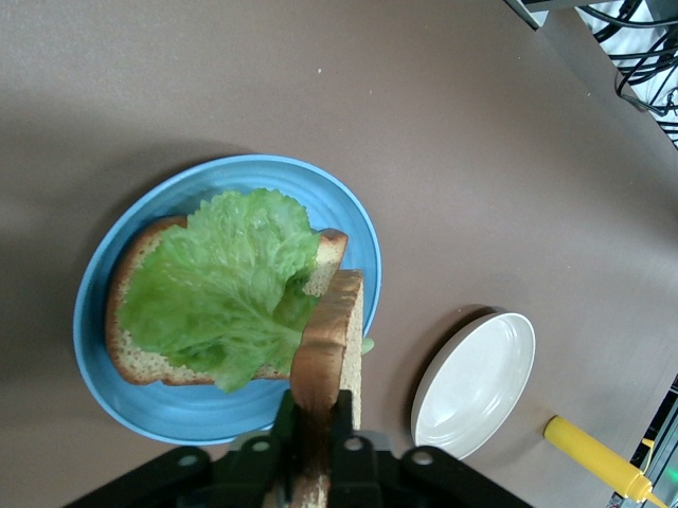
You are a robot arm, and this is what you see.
From the camera's point of view, is the point at (461, 140) more than 90 centimeters away? Return a boolean.
False
From the camera's point of view, is the point at (201, 120) more than 40 centimeters away? Return a boolean.
False
From the camera's point of view, is the point at (464, 343) more than 19 centimeters away? Return a boolean.
True
